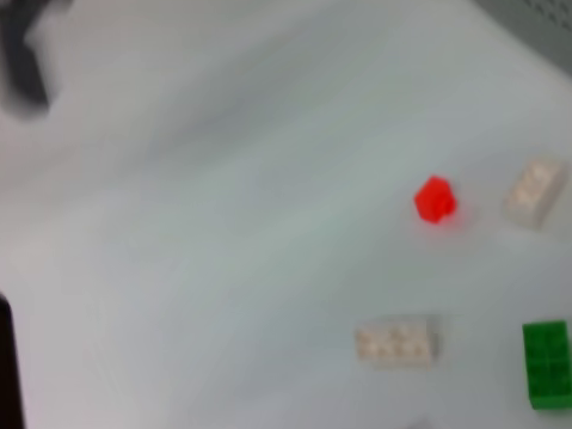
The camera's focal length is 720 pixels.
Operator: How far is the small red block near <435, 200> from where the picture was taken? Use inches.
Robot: 13.0 inches
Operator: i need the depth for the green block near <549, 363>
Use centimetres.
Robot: 26.2 centimetres
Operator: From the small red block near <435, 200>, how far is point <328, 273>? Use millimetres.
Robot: 61 millimetres
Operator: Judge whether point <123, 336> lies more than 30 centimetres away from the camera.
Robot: Yep
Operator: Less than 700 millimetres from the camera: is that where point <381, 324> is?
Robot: Yep
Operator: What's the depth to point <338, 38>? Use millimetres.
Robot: 464 millimetres
